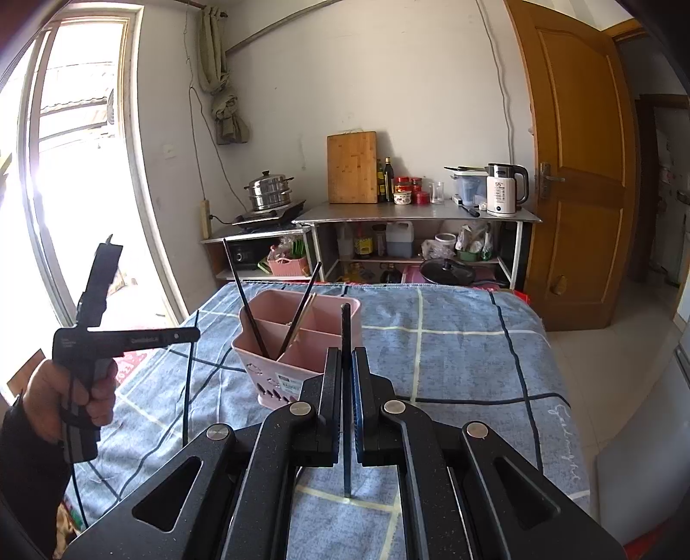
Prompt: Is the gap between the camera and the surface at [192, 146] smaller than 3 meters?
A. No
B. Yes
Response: B.

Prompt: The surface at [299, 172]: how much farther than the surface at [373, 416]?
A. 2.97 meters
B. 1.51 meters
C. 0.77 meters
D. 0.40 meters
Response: B.

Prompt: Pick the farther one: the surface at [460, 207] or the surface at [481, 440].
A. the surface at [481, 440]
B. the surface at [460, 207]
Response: B.

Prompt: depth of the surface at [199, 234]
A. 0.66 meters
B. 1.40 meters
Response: B.

